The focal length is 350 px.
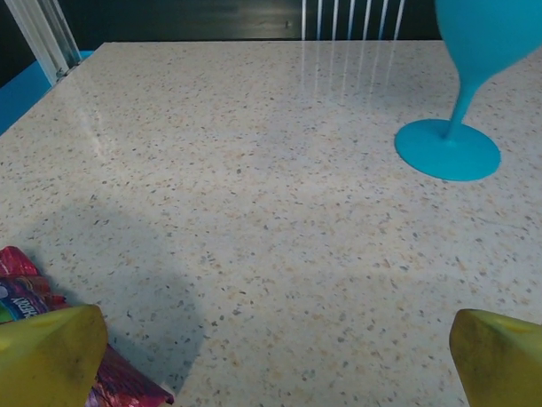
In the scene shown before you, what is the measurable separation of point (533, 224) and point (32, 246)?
30.9 centimetres

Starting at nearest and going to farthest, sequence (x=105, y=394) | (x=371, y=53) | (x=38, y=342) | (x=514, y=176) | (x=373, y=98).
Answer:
(x=38, y=342) < (x=105, y=394) < (x=514, y=176) < (x=373, y=98) < (x=371, y=53)

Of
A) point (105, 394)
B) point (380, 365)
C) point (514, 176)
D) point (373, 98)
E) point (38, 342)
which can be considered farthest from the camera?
point (373, 98)

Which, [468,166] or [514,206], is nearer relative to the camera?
[514,206]

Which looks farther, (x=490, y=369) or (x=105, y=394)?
(x=105, y=394)

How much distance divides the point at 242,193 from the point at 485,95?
0.812ft

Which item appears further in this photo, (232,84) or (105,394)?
(232,84)

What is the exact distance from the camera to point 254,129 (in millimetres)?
292

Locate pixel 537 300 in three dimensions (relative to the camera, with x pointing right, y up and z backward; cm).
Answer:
(13.5, -4.9, -17.4)

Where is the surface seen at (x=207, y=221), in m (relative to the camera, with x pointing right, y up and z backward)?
(-0.041, -0.012, -0.221)

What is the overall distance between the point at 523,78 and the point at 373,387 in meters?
0.34

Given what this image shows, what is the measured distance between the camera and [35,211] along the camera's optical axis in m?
0.23

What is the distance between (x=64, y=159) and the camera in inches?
10.82

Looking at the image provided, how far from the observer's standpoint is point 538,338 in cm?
7.3

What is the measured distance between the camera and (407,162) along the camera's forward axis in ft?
0.82

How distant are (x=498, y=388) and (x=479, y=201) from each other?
0.578ft

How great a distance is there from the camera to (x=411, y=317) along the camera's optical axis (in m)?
0.17

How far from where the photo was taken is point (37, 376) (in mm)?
71

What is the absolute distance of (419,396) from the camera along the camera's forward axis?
146 mm

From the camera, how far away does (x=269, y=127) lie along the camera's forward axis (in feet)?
0.96

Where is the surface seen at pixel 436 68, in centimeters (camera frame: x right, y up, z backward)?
(17.2, 13.9, -35.4)

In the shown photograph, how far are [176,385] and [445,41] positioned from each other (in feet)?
0.77

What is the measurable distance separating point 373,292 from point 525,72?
12.27 inches
